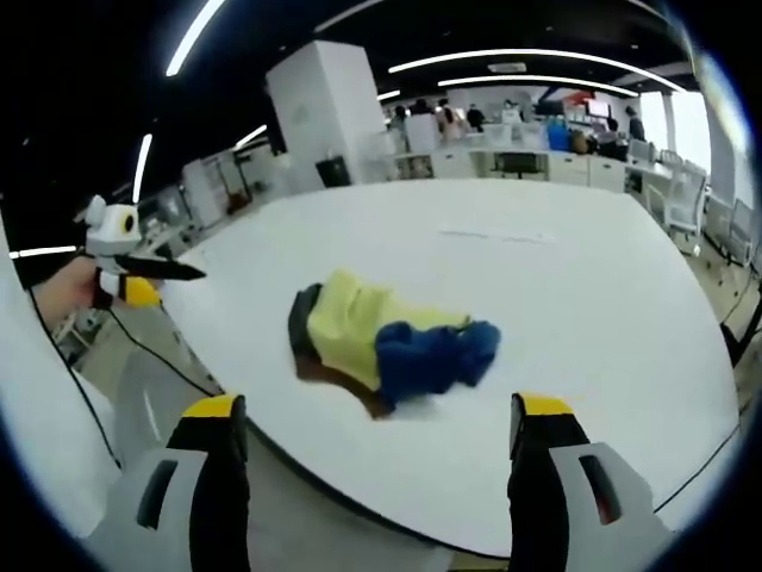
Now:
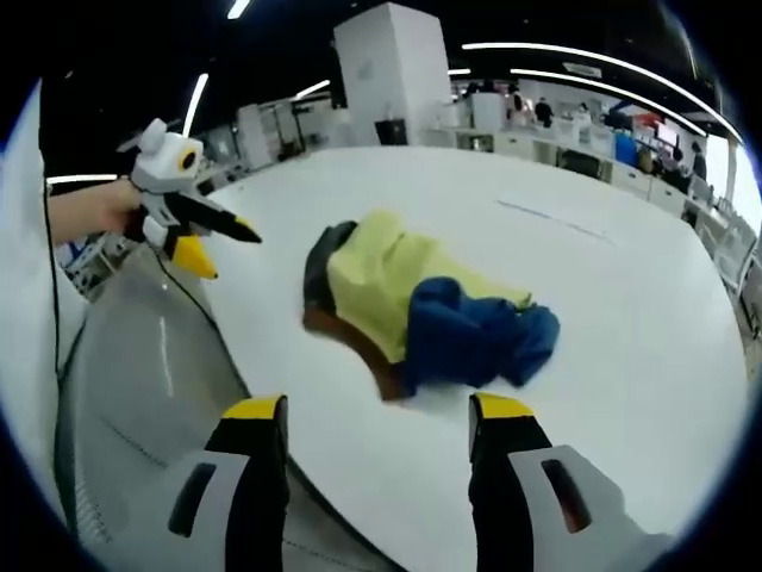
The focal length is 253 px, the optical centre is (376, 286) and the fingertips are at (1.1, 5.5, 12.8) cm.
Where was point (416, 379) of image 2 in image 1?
[393, 398]
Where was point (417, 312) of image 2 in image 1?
[381, 351]
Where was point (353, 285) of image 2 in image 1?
[330, 340]
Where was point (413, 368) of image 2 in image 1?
[389, 391]
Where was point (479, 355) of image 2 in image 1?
[433, 371]
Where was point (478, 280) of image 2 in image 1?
[425, 316]
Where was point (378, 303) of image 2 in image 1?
[352, 349]
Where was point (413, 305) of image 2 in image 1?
[378, 347]
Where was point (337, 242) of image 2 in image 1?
[310, 305]
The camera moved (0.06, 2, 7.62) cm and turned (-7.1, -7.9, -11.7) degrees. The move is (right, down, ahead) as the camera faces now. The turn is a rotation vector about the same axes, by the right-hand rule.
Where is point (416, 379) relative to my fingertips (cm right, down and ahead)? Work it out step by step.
Same point in image 1: (393, 398)
Lens distortion: too large to triangulate
Depth by eye ~ 19.1 cm
Right of the camera ~ 3.2 cm
Down from the camera ~ 7.4 cm
From the fingertips = (right, down, depth) - fingertips = (3.2, 7.4, 19.1) - (1.1, 5.5, 12.8) = (2.1, 1.9, 6.3) cm
Between the fingers? no
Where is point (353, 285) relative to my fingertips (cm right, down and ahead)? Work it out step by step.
Same point in image 1: (330, 340)
Lens distortion: small
With the camera's turn undone = (330, 340) rotated by (7.1, 7.9, 11.7) degrees = (359, 301)
Disparity in y = 301 - 285 = 16 px
Pixels from centre = 301 - 286 = 15 px
Depth = (focal length * move down - pixels from centre * move ahead) / disparity = (253 * 2 - 15 * 7.62) / 16 = (506 - 114.3) / 16 = 391.7 / 16 = 24.5 cm
Right of the camera = (x - centre x) * depth / focal length = (353 - 376) * 24.5 / 253 = -2.2 cm
Down from the camera = (y - centre y) * depth / focal length = (285 - 286) * 24.5 / 253 = -0.1 cm
From the fingertips = (right, down, depth) - fingertips = (-2.2, -0.1, 24.5) - (1.1, 5.5, 12.8) = (-3.3, -5.6, 11.7) cm
Between the fingers? no
